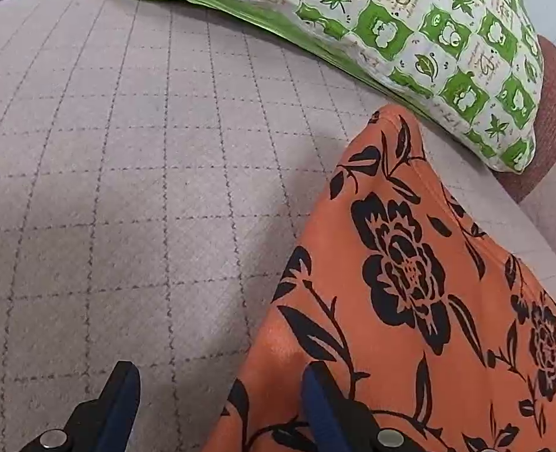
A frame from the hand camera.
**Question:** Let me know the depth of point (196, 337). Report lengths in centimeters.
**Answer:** 15.2 cm

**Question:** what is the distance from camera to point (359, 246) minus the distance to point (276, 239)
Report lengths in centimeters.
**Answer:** -3.7 cm

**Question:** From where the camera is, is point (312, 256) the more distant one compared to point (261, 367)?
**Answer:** yes

